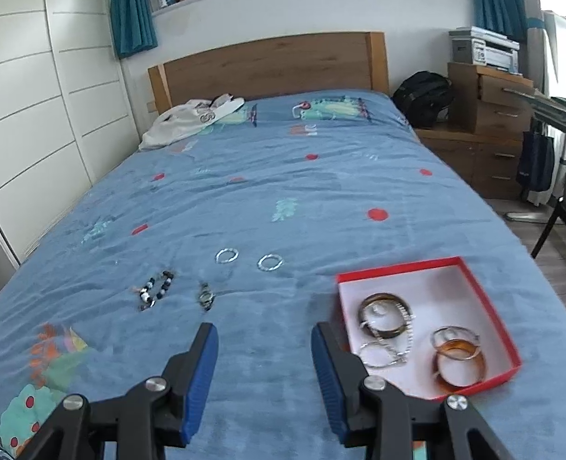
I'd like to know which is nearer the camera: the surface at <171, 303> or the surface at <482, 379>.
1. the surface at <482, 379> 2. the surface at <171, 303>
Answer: 1. the surface at <482, 379>
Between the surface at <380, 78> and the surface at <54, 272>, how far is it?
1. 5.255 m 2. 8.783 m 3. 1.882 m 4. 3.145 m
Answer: 3. 1.882 m
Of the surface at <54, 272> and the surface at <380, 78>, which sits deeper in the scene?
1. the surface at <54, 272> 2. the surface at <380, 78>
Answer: 2. the surface at <380, 78>
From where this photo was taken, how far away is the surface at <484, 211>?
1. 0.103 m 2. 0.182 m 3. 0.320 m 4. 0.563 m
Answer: 4. 0.563 m
